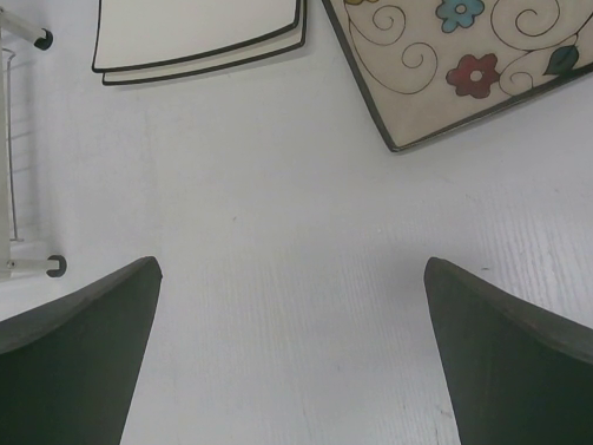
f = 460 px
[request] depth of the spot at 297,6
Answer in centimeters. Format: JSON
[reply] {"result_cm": 37.9}
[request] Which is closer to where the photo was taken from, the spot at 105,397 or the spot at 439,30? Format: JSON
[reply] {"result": "spot at 105,397"}
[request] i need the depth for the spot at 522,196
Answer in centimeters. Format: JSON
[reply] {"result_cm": 33.8}
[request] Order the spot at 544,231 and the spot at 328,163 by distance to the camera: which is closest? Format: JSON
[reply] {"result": "spot at 544,231"}
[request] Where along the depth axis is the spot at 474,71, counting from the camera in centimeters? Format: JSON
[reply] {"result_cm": 34.7}
